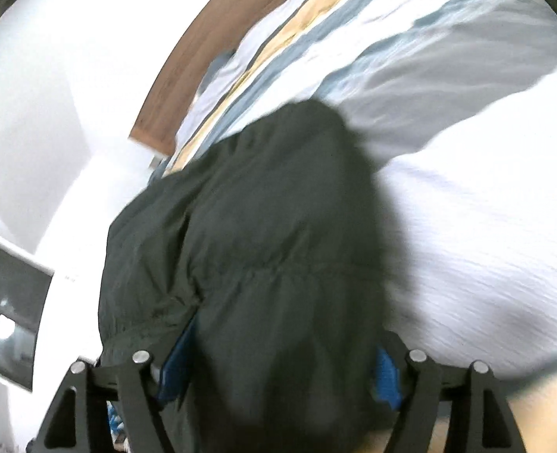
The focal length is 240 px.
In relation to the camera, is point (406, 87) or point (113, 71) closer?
point (406, 87)

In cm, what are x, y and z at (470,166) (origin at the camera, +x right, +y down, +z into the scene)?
(10.8, -3.6, 9.9)

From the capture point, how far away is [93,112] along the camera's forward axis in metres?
1.329

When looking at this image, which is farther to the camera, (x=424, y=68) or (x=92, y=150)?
(x=92, y=150)

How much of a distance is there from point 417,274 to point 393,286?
0.049ft

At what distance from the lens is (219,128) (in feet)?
2.455

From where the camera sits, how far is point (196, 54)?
1.129 meters

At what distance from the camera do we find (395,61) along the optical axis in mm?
184

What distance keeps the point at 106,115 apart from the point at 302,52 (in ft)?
5.751

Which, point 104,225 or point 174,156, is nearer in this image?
point 174,156

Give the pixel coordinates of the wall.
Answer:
[41, 98]

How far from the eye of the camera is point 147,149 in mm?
1714

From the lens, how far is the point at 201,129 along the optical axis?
111.9 centimetres

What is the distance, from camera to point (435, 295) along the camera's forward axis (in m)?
0.096

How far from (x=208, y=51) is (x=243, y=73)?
0.480 m

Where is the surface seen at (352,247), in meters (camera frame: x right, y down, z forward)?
(0.035, 0.010, 0.110)

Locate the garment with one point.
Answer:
[251, 235]

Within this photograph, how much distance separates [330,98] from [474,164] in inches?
7.97

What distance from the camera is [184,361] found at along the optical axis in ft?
0.265
